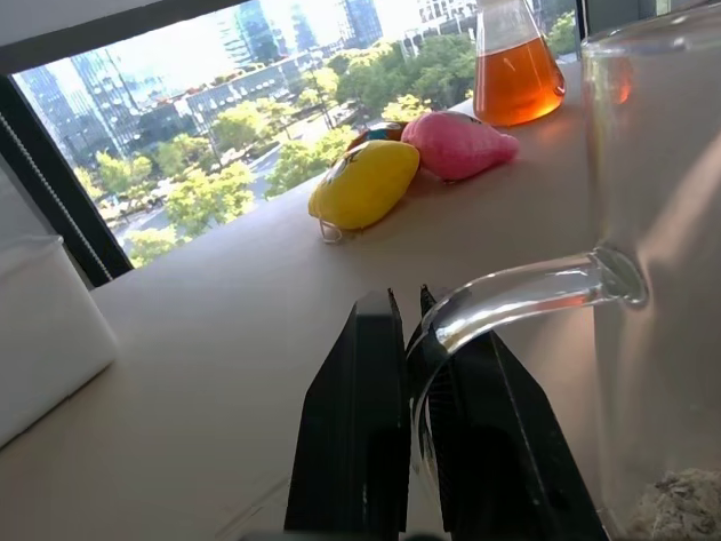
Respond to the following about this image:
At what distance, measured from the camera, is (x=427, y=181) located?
41.2 cm

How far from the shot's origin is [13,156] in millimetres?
557

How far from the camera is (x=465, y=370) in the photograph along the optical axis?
70 millimetres

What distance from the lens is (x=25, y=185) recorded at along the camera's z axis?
571mm

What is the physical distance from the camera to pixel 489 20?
1.411ft

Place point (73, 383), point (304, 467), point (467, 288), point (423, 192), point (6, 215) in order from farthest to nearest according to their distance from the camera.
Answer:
point (6, 215)
point (423, 192)
point (73, 383)
point (467, 288)
point (304, 467)

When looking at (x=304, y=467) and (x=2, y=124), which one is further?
(x=2, y=124)

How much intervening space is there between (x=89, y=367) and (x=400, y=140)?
0.985 feet

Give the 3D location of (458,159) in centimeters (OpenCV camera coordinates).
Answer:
(8.0, -9.0, 36.9)

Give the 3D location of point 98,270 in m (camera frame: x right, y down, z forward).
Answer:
(-0.388, 0.000, 0.678)

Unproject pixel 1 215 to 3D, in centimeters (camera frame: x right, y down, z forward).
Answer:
(-41.7, -6.4, 53.0)

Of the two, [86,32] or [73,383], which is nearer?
[73,383]

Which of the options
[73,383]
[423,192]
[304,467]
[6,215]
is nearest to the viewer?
[304,467]

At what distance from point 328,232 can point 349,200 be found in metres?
0.032

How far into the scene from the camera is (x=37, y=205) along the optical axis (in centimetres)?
58.3

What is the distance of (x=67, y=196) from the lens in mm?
615

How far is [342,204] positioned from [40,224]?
17.54 inches

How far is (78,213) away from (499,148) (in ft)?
1.862

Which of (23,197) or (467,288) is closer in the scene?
(467,288)

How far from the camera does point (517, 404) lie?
65 mm

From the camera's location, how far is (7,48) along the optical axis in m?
0.568

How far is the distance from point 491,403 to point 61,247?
28.4 centimetres

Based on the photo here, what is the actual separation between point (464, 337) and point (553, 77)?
453 mm
